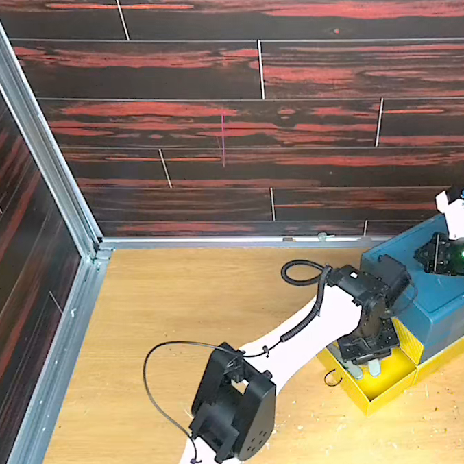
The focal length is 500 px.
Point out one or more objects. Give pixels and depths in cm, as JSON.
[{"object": "teal yellow drawer cabinet", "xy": [443, 310], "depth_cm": 82.5}, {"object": "yellow bottom drawer", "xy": [398, 371], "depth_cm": 99.4}]
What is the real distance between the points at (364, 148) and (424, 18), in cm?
26.8
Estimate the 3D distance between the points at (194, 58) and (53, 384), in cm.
69.4
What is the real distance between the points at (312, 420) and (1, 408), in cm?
57.3
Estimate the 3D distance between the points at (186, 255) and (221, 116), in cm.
36.5
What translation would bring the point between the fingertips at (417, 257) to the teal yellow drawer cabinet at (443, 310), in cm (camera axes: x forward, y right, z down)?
-8.7, 2.5, 9.4
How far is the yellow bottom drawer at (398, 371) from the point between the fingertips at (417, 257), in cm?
23.6
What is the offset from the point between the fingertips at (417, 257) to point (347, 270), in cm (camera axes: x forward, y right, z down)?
-18.2, -14.0, 3.2
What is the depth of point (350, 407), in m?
0.953
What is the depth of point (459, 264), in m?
0.789
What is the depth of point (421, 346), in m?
0.873
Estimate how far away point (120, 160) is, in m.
1.102
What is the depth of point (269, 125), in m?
1.000
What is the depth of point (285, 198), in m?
1.170
